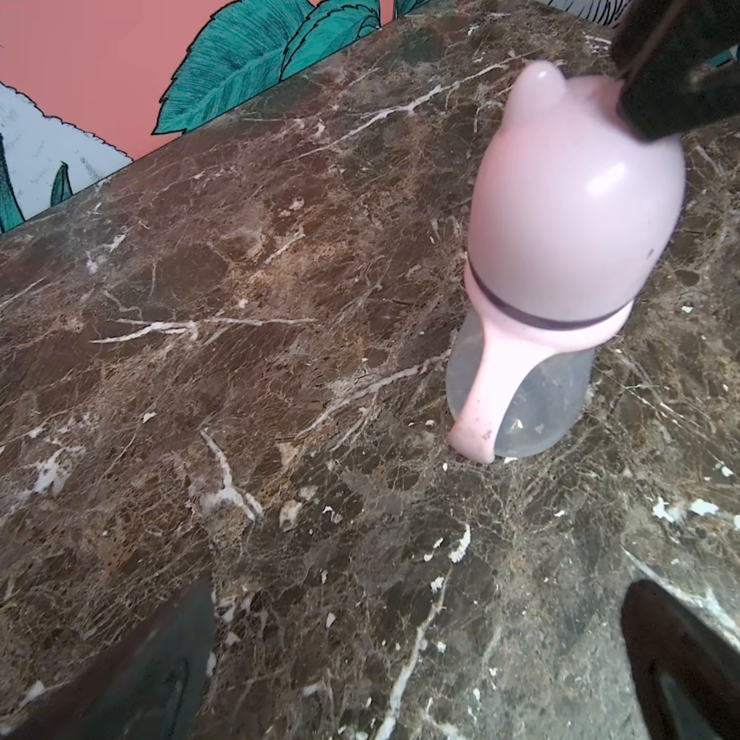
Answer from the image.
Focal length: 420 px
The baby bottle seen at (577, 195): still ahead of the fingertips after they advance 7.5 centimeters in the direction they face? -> nope
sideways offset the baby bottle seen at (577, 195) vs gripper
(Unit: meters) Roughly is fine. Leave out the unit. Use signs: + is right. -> +0.04
